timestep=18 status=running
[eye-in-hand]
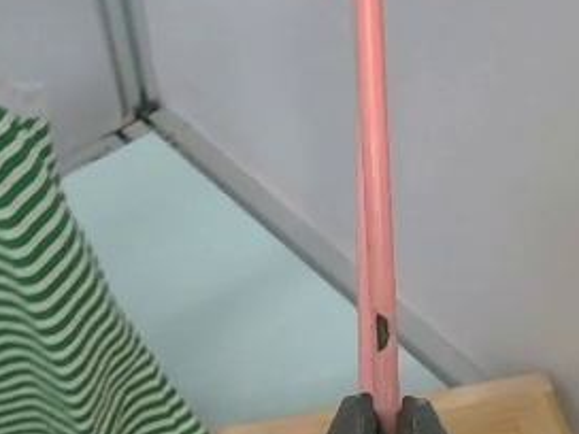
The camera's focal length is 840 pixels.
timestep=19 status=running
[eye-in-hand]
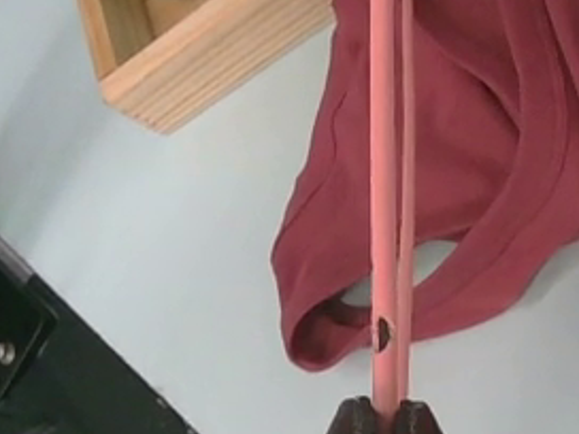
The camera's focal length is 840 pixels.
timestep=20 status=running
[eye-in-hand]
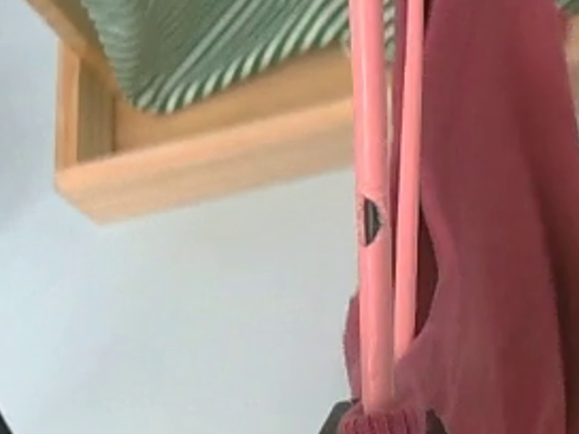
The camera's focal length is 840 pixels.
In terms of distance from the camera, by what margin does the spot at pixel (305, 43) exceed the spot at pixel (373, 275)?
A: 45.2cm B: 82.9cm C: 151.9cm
A

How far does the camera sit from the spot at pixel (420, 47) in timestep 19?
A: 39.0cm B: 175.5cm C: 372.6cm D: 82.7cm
A

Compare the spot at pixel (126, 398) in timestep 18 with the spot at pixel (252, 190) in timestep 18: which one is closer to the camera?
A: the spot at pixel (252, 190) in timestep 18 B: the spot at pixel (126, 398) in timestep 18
B

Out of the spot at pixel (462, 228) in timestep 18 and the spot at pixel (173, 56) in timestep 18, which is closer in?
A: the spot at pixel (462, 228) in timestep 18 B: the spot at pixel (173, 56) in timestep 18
A

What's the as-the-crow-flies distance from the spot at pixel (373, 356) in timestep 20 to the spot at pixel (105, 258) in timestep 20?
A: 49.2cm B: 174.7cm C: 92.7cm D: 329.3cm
A

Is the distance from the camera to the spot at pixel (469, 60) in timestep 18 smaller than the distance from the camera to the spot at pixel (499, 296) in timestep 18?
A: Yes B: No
A

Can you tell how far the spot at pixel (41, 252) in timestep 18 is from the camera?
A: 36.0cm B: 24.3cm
A

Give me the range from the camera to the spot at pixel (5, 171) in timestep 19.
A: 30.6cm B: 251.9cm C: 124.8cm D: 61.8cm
D

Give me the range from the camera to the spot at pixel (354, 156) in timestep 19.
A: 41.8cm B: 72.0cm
A

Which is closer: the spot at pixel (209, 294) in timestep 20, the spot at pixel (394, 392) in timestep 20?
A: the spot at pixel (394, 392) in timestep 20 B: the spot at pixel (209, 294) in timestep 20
A

